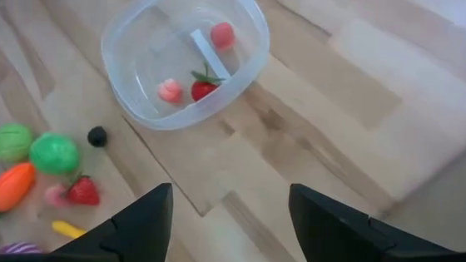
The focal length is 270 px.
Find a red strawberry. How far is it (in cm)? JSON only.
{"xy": [81, 194], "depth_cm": 30.0}
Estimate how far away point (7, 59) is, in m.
0.442
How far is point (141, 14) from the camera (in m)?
0.323
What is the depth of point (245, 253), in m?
0.259
